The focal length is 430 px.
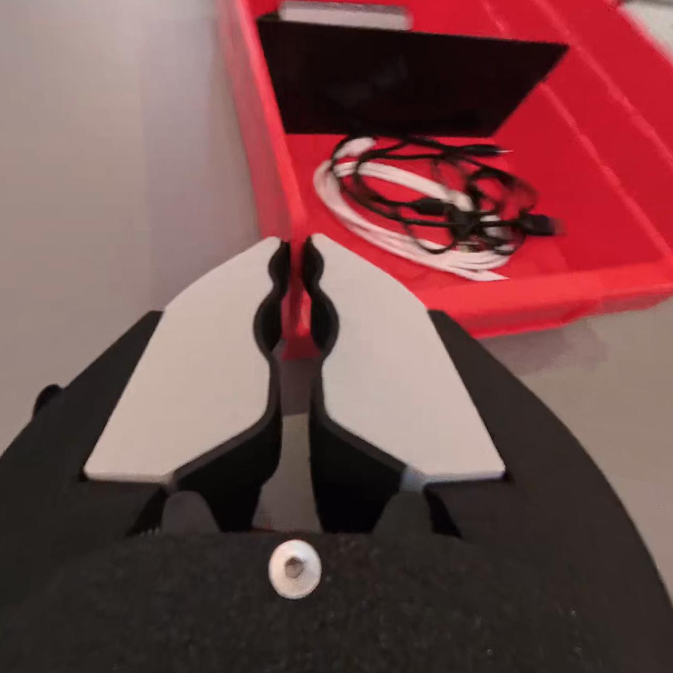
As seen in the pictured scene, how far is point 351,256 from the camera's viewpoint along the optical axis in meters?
0.11

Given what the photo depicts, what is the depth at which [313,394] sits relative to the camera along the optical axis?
0.260 feet

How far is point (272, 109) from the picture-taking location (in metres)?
0.13

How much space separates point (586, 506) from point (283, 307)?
104 mm

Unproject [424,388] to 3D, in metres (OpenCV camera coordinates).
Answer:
(0.015, 0.008, 0.080)

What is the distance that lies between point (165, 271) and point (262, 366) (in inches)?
5.68

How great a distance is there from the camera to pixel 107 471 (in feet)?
0.21

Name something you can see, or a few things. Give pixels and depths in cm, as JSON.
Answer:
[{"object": "red bin", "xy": [573, 106], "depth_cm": 24.3}]

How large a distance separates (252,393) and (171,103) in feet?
0.80

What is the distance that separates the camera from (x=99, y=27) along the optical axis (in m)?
0.25

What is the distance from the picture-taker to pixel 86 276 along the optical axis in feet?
0.62

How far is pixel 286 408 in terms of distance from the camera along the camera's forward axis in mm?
194

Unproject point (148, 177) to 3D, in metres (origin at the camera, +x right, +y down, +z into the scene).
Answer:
(-0.105, -0.089, 0.216)

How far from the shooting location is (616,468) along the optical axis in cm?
23.1

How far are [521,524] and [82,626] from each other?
5.4 centimetres
